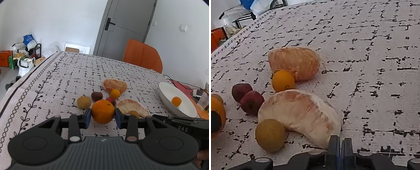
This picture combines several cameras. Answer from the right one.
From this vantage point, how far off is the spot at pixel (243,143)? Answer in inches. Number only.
8.3

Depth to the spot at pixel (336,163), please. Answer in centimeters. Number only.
9.9

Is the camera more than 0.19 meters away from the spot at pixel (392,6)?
Yes

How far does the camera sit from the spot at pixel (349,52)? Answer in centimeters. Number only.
28.3

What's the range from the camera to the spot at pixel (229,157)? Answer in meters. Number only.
0.202

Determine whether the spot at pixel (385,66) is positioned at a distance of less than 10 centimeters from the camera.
No

